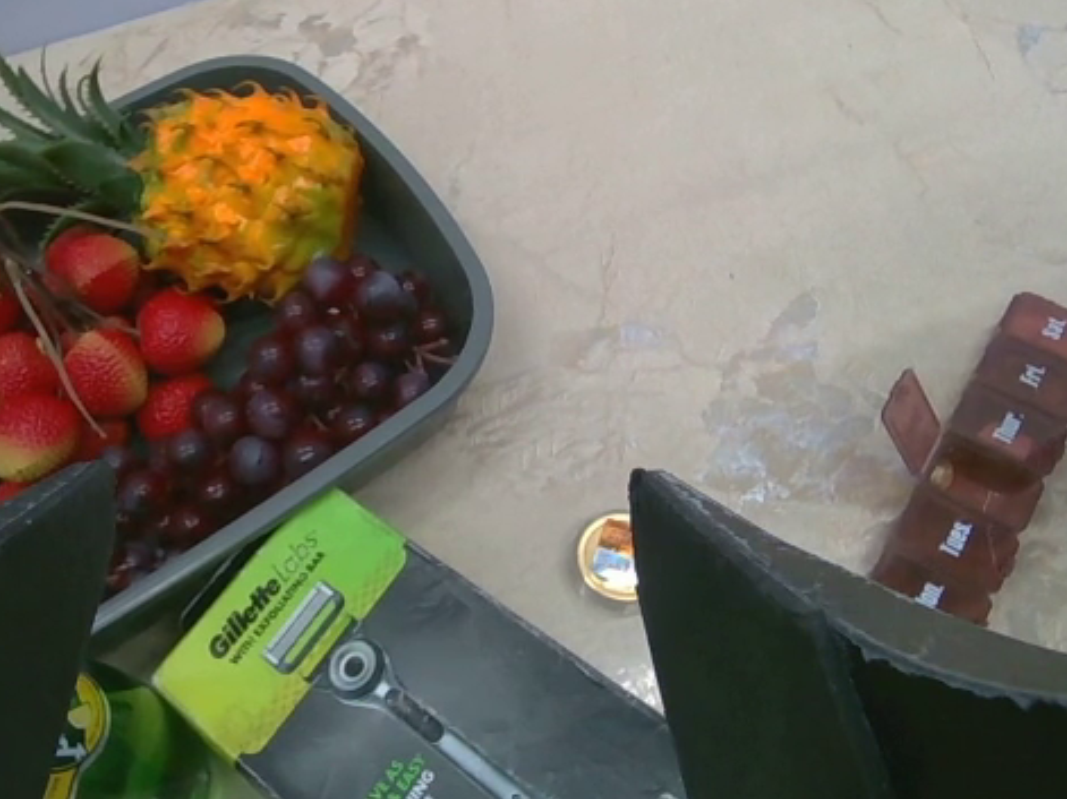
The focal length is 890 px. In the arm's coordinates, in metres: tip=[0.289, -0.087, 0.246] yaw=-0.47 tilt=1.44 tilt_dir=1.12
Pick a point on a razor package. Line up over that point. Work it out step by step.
Razor package: pixel (427, 734)
Going straight down, the gripper lands at: (464, 716)
Offset right in the picture ≈ -0.013 m
Offset up in the picture ≈ -0.005 m
Picture right, in the arm's axes = (cos(yaw), sin(yaw)) = (cos(-0.47), sin(-0.47)) = (0.892, -0.453)
Picture up, in the arm's axes = (-sin(yaw), cos(yaw)) = (0.453, 0.892)
Move = offset right * picture right + offset up * picture up = -0.013 * (0.892, -0.453) + (-0.005) * (0.453, 0.892) = (-0.014, 0.001) m
Goal = tip + move = (0.289, -0.087) + (-0.014, 0.001) = (0.275, -0.086) m
Distance to move = sqrt((-0.014)^2 + 0.001^2) = 0.014 m
Lined up already (within 0.02 m)? 0.014 < 0.02, so yes
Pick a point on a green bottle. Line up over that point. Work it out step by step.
Green bottle: pixel (127, 784)
Going straight down, the gripper lands at: (464, 716)
Offset right in the picture ≈ -0.103 m
Offset up in the picture ≈ -0.023 m
Picture right, in the arm's axes = (cos(yaw), sin(yaw)) = (cos(-0.47), sin(-0.47)) = (0.892, -0.453)
Picture up, in the arm's axes = (-sin(yaw), cos(yaw)) = (0.453, 0.892)
Move = offset right * picture right + offset up * picture up = -0.103 * (0.892, -0.453) + (-0.023) * (0.453, 0.892) = (-0.102, 0.026) m
Goal = tip + move = (0.289, -0.087) + (-0.102, 0.026) = (0.187, -0.061) m
Distance to move = sqrt((-0.102)^2 + 0.026^2) = 0.105 m
Lined up already (within 0.02 m)? 0.105 >= 0.02, so no
